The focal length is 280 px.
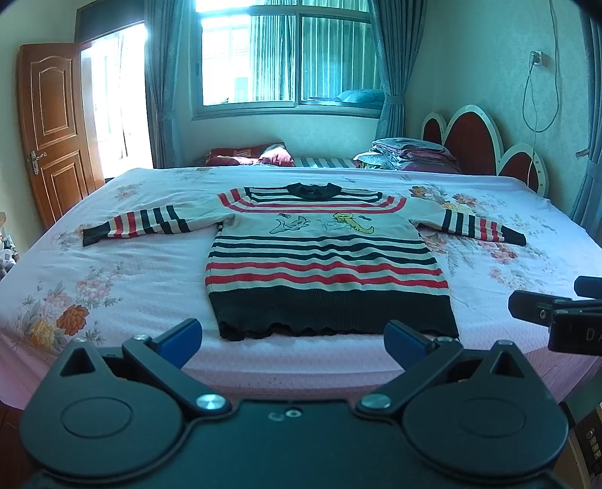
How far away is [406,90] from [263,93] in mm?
1249

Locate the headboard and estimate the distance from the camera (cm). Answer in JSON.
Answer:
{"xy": [470, 143], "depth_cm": 154.4}

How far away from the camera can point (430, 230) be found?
630mm

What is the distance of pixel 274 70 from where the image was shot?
2034 millimetres

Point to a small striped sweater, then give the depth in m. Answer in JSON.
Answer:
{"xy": [324, 259], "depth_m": 0.509}

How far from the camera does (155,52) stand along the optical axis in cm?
157.0

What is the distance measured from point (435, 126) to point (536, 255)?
1.874m

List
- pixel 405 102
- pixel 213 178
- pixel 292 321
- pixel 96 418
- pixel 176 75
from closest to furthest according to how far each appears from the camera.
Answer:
1. pixel 96 418
2. pixel 292 321
3. pixel 213 178
4. pixel 176 75
5. pixel 405 102

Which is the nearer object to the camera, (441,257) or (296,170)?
(441,257)

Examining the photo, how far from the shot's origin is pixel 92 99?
194.3cm

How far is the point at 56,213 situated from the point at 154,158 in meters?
1.031

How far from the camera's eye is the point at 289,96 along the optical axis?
215.8 centimetres

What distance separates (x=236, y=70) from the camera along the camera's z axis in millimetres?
2016

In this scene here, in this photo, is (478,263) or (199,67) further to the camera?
(199,67)

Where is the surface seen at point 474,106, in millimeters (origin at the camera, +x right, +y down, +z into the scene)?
(1214, -1003, 1409)

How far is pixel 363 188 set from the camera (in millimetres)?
846

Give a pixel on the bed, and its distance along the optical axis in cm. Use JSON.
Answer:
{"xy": [124, 263], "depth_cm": 47.6}

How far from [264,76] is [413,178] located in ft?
5.937

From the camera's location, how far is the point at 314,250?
0.537 m

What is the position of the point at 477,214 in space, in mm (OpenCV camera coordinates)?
(561, -125, 724)

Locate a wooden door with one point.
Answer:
(53,124)
